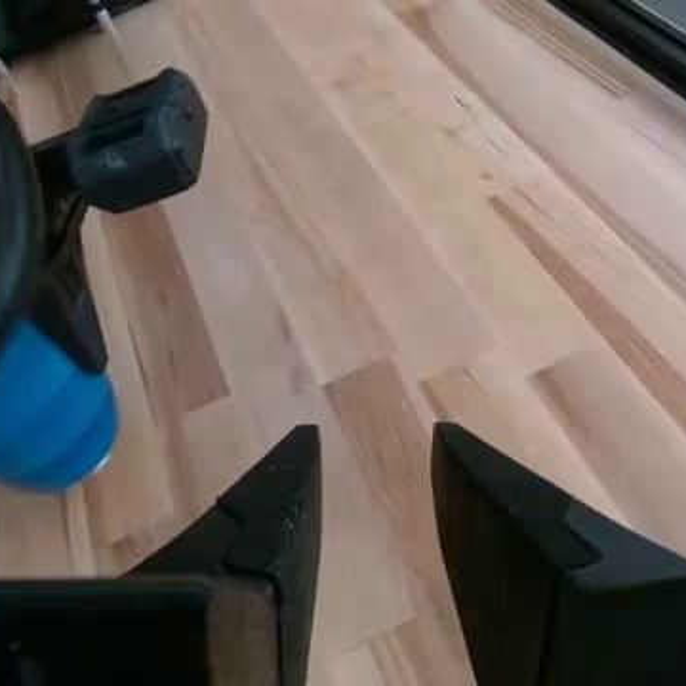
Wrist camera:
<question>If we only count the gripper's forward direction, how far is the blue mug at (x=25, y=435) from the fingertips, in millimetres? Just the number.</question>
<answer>129</answer>
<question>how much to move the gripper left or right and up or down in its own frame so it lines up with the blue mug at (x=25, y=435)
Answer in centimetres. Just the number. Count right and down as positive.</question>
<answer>(-13.3, 6.8)</answer>
